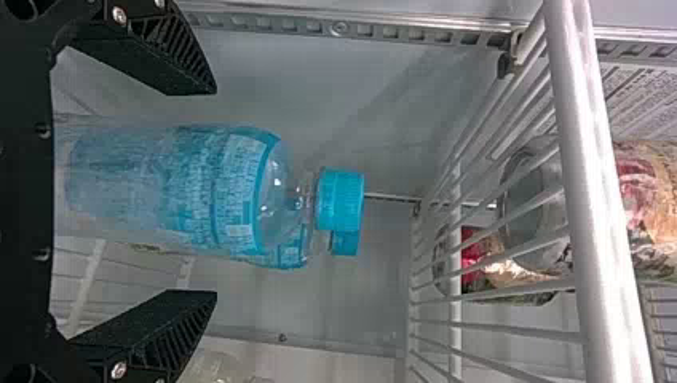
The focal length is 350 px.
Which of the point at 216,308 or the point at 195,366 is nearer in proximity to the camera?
the point at 195,366

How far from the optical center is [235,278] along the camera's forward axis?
0.446m

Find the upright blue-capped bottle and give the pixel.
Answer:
[211,189]

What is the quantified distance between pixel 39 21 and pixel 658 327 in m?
0.565

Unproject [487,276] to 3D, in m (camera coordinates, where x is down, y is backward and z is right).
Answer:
(0.070, -0.277, 0.115)

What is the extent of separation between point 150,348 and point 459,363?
0.637 ft

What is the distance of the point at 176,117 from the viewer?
0.992ft

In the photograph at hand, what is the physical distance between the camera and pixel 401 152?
1.075 feet

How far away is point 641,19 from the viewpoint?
0.542 ft

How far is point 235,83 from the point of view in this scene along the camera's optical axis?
0.247m

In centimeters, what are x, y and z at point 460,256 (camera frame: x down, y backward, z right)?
(5.0, -26.0, 8.7)

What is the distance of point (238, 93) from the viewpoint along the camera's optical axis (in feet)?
0.850

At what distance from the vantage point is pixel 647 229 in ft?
0.434

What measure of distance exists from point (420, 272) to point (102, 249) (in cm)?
29.6

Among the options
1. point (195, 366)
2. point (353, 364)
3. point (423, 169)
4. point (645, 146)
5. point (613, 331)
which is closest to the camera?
point (613, 331)

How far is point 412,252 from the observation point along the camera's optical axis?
0.431 metres

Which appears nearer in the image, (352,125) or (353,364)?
(352,125)

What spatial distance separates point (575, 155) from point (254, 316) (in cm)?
41.3
